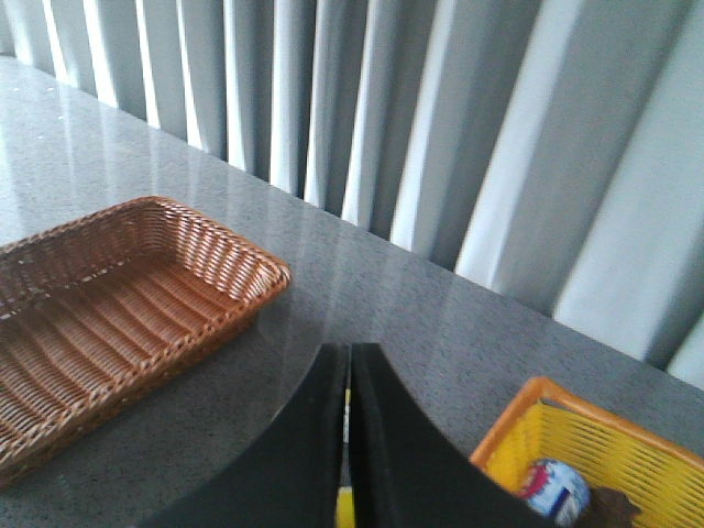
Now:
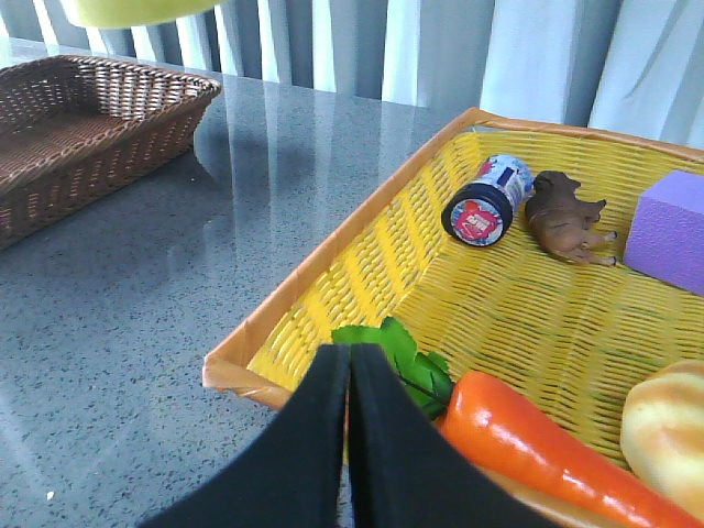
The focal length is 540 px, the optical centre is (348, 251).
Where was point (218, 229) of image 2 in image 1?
hidden
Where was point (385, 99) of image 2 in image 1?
[457, 271]
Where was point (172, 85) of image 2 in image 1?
[246, 258]
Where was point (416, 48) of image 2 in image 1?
[497, 240]
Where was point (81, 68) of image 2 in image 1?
[167, 214]
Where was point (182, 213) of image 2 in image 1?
[225, 433]
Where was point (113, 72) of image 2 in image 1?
[195, 226]
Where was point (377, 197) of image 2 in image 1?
out of view
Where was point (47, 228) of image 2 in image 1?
[96, 434]
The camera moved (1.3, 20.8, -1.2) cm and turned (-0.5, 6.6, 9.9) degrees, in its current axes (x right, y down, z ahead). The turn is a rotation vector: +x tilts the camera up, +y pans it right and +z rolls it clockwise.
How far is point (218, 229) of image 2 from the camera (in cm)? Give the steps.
Same point in image 1: hidden, so can't triangulate
Depth by eye ≈ 45.6 cm
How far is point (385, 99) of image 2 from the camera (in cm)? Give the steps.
Same point in image 1: (457, 271)
Lens distortion: small
Without the rotation = (457, 271) rotated by (0.5, -6.6, -9.9) degrees = (395, 253)
Disparity in y = 253 - 99 = 154 px
Pixels from centre = 253 - 251 = 2 px
Depth = (focal length × move down - pixels from centre × move ahead) / disparity = (540 × 20.8 - 2 × (-1.2)) / 154 = (11232 - (-2.4)) / 154 = 11234.4 / 154 = 73.0 cm
